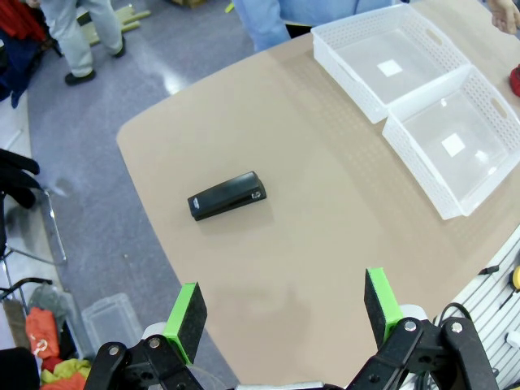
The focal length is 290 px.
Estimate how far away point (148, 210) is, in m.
0.476
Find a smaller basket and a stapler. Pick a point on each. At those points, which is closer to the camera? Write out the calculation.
Smaller basket: pixel (340, 73), depth: about 49.5 cm
Stapler: pixel (228, 196), depth: about 43.0 cm
Depths: 43.0 < 49.5
Closer: stapler
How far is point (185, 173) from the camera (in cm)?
49.2
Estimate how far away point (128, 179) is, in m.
1.506
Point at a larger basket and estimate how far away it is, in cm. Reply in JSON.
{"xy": [414, 171], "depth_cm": 45.6}
